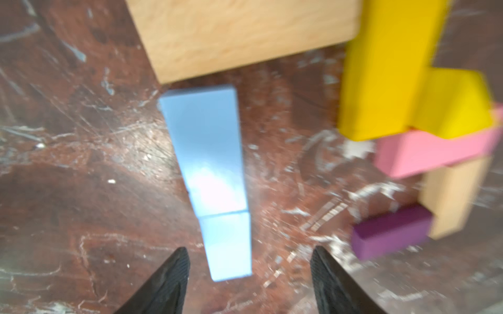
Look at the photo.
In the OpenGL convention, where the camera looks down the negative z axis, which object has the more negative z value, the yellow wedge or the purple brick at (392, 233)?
The purple brick
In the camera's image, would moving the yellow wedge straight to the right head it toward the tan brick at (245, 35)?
No
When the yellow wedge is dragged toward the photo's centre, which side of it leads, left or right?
Left
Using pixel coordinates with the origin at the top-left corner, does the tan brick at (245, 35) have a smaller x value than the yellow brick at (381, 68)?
Yes
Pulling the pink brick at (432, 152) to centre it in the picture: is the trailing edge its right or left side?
Right
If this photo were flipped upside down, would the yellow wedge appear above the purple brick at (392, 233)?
No
